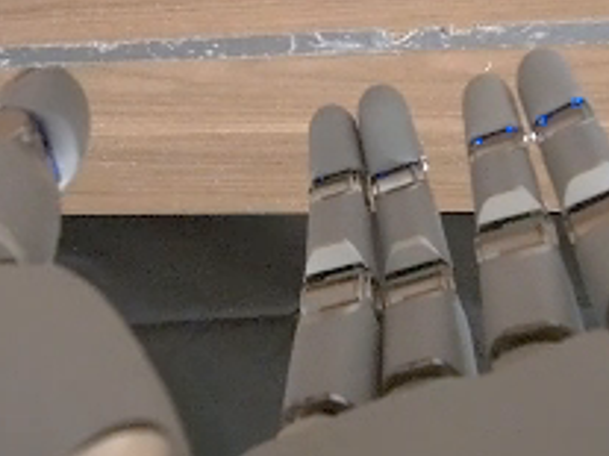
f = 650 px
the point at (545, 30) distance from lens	29cm
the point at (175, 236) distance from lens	59cm
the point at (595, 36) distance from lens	29cm
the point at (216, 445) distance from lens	55cm
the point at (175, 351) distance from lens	57cm
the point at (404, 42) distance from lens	30cm
